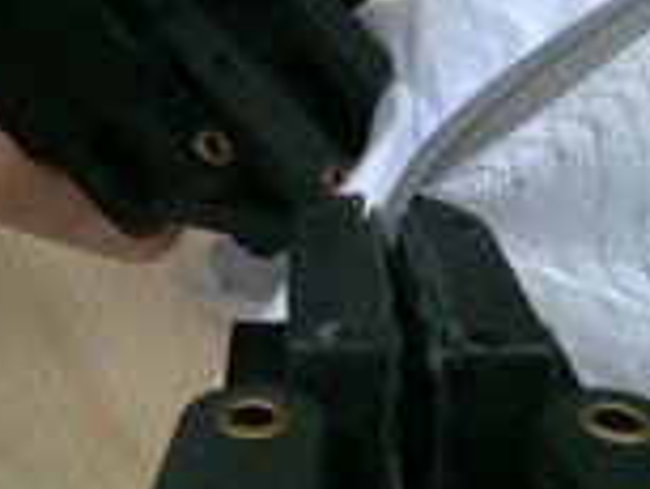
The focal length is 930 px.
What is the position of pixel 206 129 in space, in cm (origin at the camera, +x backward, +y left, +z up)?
(-12.5, 1.6, 1.6)

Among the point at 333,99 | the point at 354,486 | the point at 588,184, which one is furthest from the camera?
the point at 588,184

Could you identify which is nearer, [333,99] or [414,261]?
[414,261]

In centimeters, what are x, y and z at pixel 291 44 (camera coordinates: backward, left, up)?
(-15.3, 0.6, 3.3)

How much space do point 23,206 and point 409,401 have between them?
0.080 metres

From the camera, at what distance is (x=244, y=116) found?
126 mm

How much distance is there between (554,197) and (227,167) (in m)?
0.071

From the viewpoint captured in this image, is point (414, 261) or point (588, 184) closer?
point (414, 261)

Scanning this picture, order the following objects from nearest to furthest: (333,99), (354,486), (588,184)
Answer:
(354,486), (333,99), (588,184)

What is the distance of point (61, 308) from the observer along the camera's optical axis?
0.795 feet

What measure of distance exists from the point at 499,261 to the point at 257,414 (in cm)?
3.1

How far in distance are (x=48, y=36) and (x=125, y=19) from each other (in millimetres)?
10

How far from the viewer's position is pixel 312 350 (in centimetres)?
7.6

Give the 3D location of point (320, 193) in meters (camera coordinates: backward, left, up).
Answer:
(-0.123, 0.001, 0.007)

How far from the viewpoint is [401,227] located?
0.344ft

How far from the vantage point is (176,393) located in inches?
8.96

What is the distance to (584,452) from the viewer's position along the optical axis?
6.7 cm

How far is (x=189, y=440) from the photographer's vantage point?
6.8 centimetres

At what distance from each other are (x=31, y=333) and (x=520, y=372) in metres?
0.187

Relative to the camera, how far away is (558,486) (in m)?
0.066

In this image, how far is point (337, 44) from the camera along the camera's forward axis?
0.149 m

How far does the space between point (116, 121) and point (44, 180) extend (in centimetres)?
2.1
